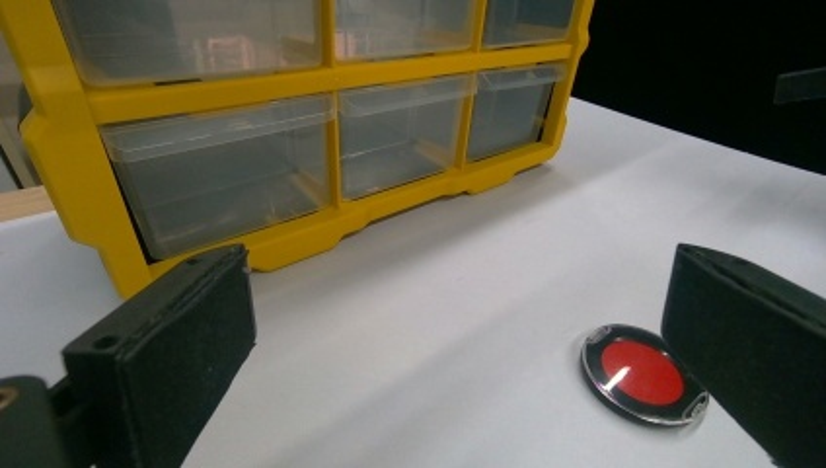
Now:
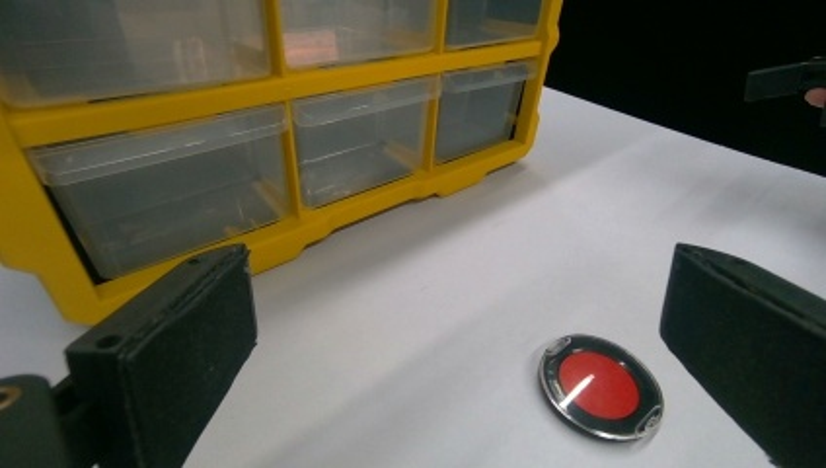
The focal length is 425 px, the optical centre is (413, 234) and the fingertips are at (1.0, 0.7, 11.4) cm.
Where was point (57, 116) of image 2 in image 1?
[128, 95]
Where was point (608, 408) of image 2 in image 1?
[654, 394]
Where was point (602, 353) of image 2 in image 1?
[644, 343]
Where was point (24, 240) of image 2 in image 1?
[91, 214]
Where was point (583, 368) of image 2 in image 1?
[625, 356]
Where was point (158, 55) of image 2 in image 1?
[214, 46]
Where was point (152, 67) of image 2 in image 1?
[212, 54]
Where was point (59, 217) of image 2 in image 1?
[121, 193]
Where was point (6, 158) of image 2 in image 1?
[82, 134]
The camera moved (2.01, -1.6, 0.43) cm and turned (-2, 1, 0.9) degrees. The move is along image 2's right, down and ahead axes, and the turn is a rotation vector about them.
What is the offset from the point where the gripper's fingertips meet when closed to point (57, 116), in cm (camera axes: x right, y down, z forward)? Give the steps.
In image 1: (128, 95)
Lens distortion: small
Corrected for the turn = (128, 95) rotated by (2, -1, -0.9) degrees = (111, 81)
Disparity in x = 111 - 57 = 54 px
Pixels from centre = 111 - 413 = -302 px
Depth = (focal length × move right - pixels from centre × move ahead) / disparity = (425 × 2.01 - (-302) × 0.43) / 54 = (854.25 - (-129.86)) / 54 = 984.11 / 54 = 18.2 cm
Right of the camera ≈ -15.4 cm
Down from the camera ≈ -5.1 cm
Offset = (right, down, depth) - fingertips = (-15.4, -5.1, 18.2) - (1.0, 0.7, 11.4) = (-16.4, -5.8, 6.8) cm
Between the fingers? no
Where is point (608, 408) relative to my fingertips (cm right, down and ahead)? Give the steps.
In image 1: (654, 394)
Lens distortion: small
Corrected for the turn = (654, 394) rotated by (2, -1, -0.9) degrees = (644, 372)
Disparity in x = 644 - 608 = 36 px
Pixels from centre = 644 - 413 = 231 px
Depth = (focal length × move right - pixels from centre × move ahead) / disparity = (425 × 2.01 - 231 × 0.43) / 36 = (854.25 - 99.33) / 36 = 754.92 / 36 = 21.0 cm
Right of the camera ≈ 9.8 cm
Down from the camera ≈ 8.7 cm
Offset = (right, down, depth) - fingertips = (9.8, 8.7, 21.0) - (1.0, 0.7, 11.4) = (8.8, 8.0, 9.6) cm
Between the fingers? no
